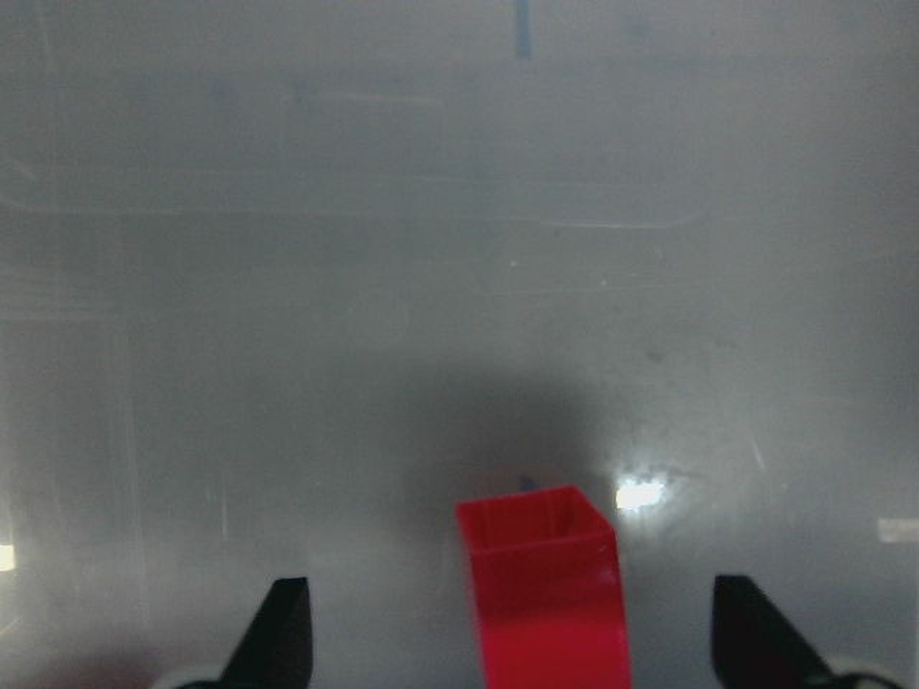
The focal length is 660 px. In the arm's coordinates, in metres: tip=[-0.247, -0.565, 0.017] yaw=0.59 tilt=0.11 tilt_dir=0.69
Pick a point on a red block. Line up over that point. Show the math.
Red block: pixel (544, 596)
Spot straight below the gripper: (514, 585)
Offset right in the picture ≈ 0.001 m
Offset up in the picture ≈ 0.009 m
Picture right, in the arm's axes = (cos(yaw), sin(yaw)) = (cos(0.59), sin(0.59)) = (0.831, 0.556)
Picture up, in the arm's axes = (-sin(yaw), cos(yaw)) = (-0.556, 0.831)
Move = offset right · picture right + offset up · picture up = 0.001 · (0.831, 0.556) + 0.009 · (-0.556, 0.831) = (-0.004, 0.008) m
New position = tip + move = (-0.247, -0.565) + (-0.004, 0.008) = (-0.251, -0.557) m
Length of the move = √((-0.004)² + 0.008²) = 0.009 m
Lined up to begin with (within 0.02 m)? 0.009 < 0.02, so yes
